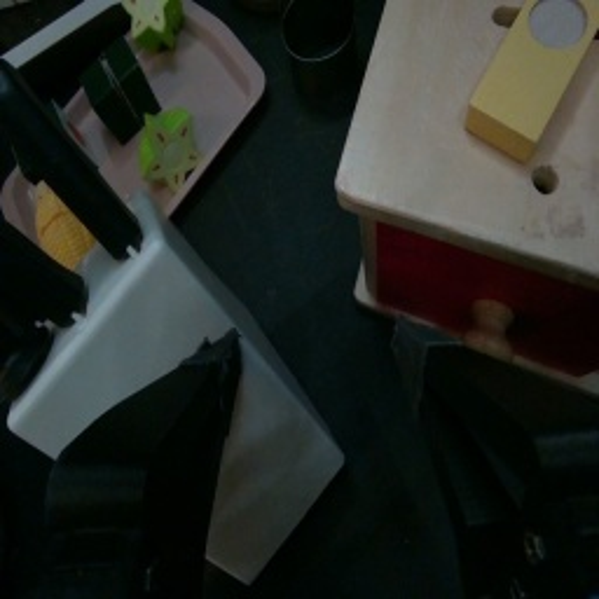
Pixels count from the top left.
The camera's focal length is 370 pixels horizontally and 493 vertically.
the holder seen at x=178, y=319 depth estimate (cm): 13.4
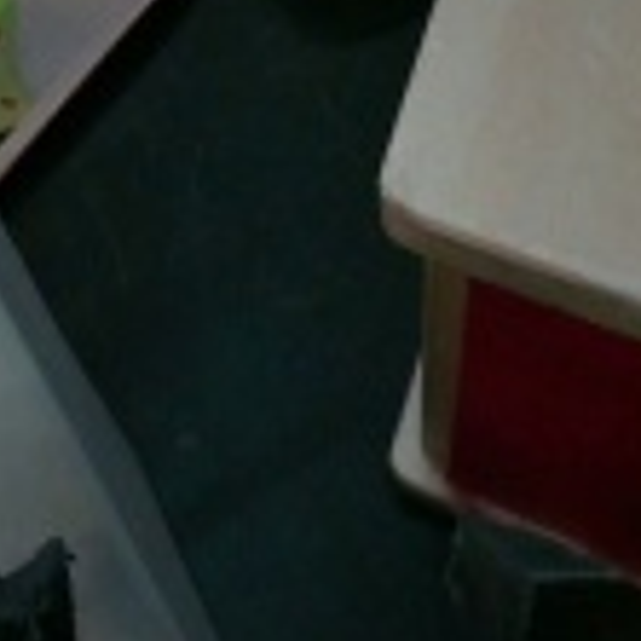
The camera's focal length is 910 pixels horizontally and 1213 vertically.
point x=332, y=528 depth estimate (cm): 25.6
